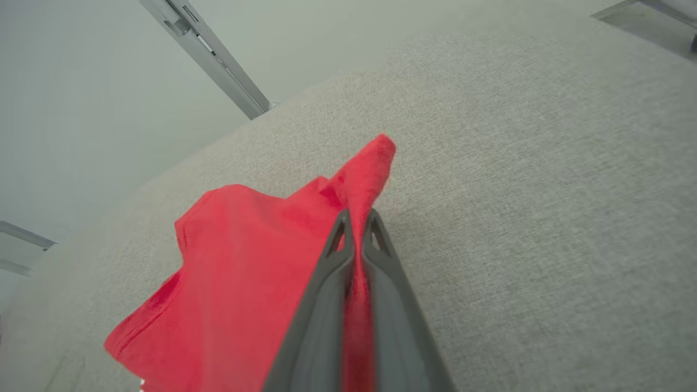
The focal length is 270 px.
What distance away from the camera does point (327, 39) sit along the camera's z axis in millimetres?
603

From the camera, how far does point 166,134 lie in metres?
0.72

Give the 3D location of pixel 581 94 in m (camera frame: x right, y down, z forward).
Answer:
(0.165, -0.071, 0.183)

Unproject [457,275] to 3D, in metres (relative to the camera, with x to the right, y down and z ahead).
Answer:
(0.061, 0.045, 0.149)

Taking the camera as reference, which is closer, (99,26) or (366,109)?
(366,109)

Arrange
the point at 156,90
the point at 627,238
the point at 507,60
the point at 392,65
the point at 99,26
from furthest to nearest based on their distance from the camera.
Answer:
the point at 156,90, the point at 99,26, the point at 392,65, the point at 507,60, the point at 627,238

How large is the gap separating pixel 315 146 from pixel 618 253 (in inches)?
9.11

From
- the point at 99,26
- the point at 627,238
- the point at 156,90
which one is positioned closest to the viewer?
the point at 627,238

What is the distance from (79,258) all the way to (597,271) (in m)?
0.57

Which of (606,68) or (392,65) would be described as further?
(392,65)

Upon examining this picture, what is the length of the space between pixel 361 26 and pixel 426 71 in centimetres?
40.7

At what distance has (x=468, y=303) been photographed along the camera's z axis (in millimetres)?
140

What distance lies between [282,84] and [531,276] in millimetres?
675

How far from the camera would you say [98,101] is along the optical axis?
0.63 m

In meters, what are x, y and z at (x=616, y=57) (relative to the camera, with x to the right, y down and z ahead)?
(0.202, -0.104, 0.190)

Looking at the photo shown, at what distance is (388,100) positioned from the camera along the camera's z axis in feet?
0.87

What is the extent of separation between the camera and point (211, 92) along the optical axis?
25.55 inches

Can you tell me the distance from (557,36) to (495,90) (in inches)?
3.40

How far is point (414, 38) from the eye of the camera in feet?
1.09

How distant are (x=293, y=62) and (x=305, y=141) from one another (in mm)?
444

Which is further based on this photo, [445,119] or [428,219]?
[445,119]

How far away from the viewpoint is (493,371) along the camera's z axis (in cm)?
12.2

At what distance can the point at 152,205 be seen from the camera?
1.183 feet
